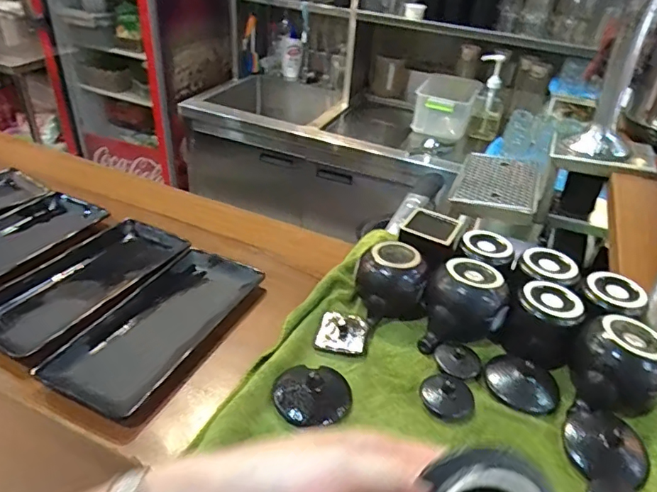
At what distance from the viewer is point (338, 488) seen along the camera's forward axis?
21.8 centimetres

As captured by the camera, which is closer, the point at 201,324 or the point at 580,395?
the point at 580,395

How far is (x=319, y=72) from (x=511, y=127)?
107.4 cm

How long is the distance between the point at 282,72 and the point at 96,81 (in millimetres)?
898

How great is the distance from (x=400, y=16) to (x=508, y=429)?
171.4 cm

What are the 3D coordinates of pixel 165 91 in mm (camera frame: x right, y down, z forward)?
(-715, -677, 2189)

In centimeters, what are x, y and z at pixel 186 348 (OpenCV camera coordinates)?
(-12.4, 9.0, 43.7)

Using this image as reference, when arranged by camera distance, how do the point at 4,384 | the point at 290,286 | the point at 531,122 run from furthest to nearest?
the point at 531,122
the point at 290,286
the point at 4,384

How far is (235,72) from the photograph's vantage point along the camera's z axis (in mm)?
2363

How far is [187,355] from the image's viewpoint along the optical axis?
16.84 inches

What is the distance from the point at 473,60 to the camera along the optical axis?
197.9cm

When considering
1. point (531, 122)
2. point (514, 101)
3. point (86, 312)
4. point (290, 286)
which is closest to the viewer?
point (86, 312)

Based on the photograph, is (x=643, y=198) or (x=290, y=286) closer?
(x=290, y=286)

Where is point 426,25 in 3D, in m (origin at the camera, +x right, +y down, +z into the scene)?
(0.363, -0.814, 1.843)

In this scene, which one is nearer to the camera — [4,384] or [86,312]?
[4,384]

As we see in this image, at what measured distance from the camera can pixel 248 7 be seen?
2.221m

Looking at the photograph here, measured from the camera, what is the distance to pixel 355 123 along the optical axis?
1970 millimetres

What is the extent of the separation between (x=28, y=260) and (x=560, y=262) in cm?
54.0

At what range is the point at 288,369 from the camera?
0.426 metres

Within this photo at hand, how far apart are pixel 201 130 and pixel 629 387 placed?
1.907 meters

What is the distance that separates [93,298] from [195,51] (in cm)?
204.3

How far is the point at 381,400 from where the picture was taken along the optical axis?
41.2 centimetres

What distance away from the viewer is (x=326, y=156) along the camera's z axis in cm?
186.0
